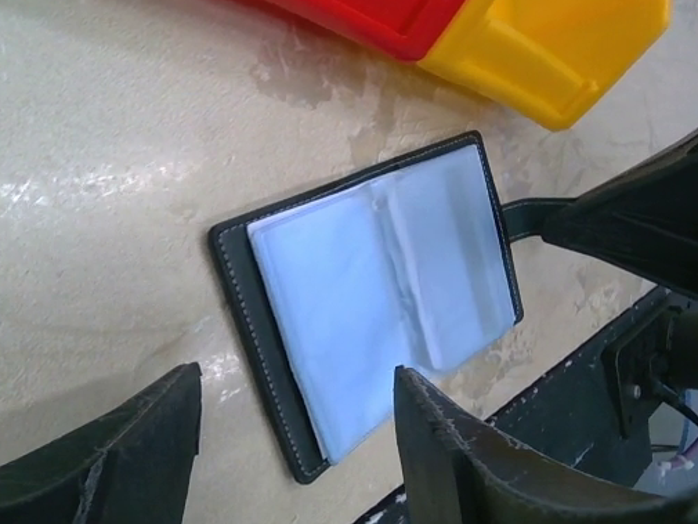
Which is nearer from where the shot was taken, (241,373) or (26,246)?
(26,246)

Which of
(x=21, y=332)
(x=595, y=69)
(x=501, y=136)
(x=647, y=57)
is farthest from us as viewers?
(x=647, y=57)

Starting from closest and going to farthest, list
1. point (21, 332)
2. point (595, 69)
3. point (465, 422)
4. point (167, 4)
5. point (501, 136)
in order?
point (465, 422) → point (21, 332) → point (167, 4) → point (595, 69) → point (501, 136)

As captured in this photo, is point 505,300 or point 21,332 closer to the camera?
point 21,332

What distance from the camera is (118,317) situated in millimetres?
162

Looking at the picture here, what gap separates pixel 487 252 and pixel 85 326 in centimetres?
19.3

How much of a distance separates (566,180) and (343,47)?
0.637 feet

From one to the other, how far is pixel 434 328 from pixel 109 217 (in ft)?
0.48

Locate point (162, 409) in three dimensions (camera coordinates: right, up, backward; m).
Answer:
(-0.038, -0.030, -0.106)

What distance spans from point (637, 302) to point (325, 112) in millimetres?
331

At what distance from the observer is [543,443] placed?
32.4cm

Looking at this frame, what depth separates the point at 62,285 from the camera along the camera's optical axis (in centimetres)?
15.1

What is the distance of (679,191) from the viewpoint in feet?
0.76

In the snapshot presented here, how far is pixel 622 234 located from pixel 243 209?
0.17 metres

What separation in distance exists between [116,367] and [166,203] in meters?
0.05

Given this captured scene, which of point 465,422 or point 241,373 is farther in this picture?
point 241,373

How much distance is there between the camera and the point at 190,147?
0.18m

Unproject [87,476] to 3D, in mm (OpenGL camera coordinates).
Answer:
(-37, -30, -73)

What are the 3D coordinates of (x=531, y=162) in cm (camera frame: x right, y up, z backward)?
(10.8, 5.9, -32.6)

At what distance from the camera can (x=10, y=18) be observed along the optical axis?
0.479 feet

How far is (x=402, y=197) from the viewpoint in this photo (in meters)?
0.24

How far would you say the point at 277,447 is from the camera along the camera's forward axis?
0.20 meters

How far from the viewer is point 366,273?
0.722 ft
